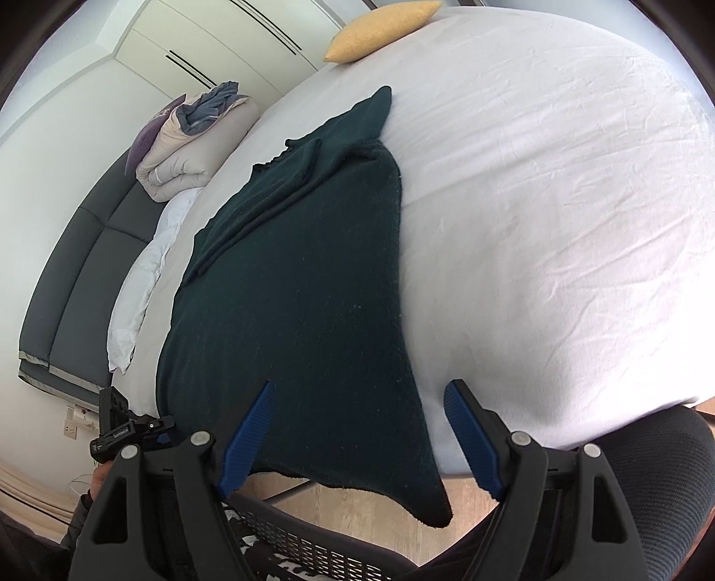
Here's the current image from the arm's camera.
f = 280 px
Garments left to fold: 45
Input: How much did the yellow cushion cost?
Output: Can't tell from the photo.
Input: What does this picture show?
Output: It shows a dark green garment spread on a white-sheeted bed in a bedroom, viewed from just behind a gripper's jaws.
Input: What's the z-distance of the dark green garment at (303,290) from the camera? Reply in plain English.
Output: I'd estimate 20.1 cm.
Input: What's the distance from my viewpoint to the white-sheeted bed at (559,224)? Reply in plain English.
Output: Estimated at 10.9 cm.
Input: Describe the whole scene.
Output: A dark green garment is laid out on a bed with a white sheet, seen through a wide-angle camera with gripper jaws at the bottom of the view. A padded grey headboard, a white pillow and a bundle of folded bedding are on the left, and a yellow cushion lies at the top. Pale cabinets stand in the background, and another black device is visible at the lower left.
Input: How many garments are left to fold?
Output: 45 garments
